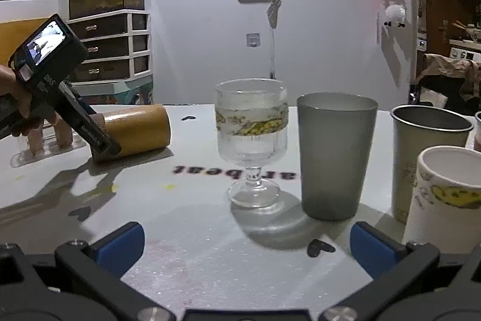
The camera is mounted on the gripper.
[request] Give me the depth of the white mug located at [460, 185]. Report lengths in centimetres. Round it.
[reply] Approx. 15cm.
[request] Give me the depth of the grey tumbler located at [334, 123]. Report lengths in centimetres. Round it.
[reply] Approx. 26cm.
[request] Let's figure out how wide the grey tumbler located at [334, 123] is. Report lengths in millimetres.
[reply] Approx. 64mm.
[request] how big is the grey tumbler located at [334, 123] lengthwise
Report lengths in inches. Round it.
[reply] Approx. 5in.
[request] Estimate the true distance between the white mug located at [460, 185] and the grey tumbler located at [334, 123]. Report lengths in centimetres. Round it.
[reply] Approx. 13cm.
